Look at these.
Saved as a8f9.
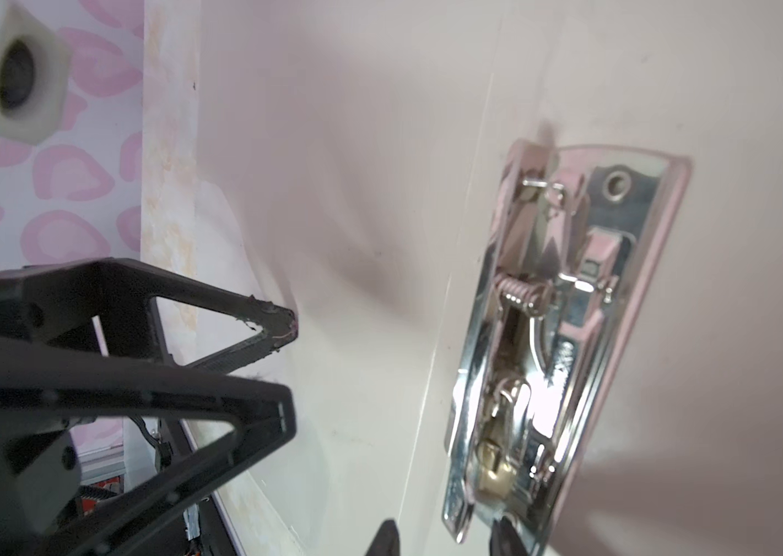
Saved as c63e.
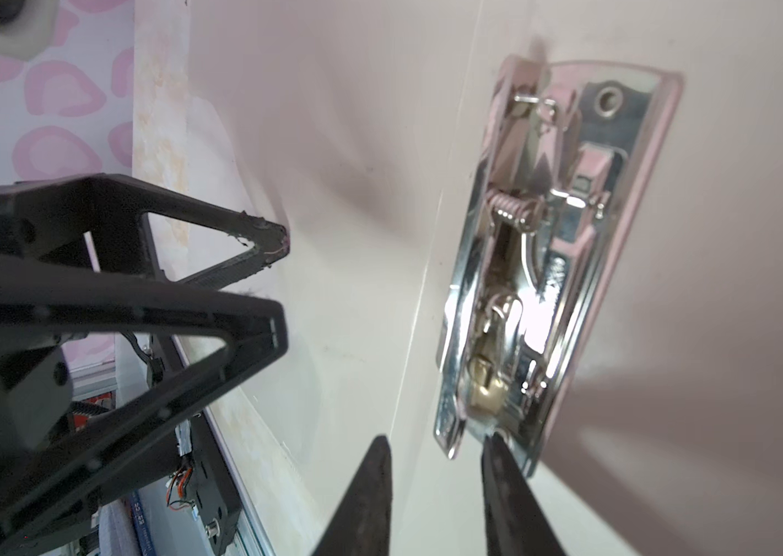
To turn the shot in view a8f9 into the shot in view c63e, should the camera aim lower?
Yes

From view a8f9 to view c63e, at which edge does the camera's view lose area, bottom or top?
Top

